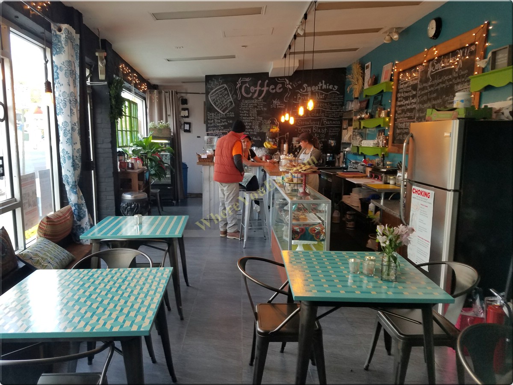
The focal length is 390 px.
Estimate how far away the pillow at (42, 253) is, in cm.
326.0
